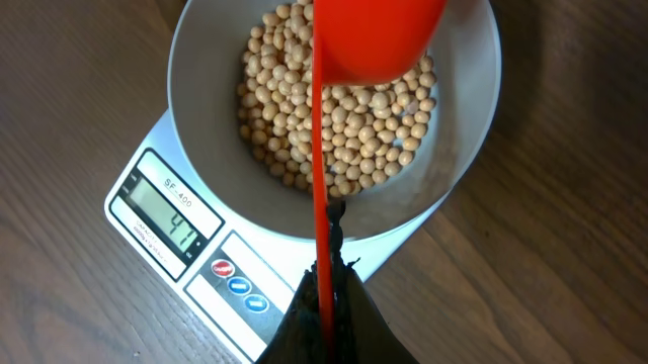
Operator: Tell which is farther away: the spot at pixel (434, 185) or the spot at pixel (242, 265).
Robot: The spot at pixel (242, 265)
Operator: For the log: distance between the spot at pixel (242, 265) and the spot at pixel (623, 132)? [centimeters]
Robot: 22.1 centimeters
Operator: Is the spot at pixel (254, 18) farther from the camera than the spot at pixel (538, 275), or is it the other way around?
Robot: The spot at pixel (538, 275)
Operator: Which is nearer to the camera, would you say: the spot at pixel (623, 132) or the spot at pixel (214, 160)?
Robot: The spot at pixel (214, 160)
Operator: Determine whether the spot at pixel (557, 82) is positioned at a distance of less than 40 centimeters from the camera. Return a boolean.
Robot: True
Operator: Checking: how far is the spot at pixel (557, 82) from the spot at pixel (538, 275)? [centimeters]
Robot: 10.8 centimeters
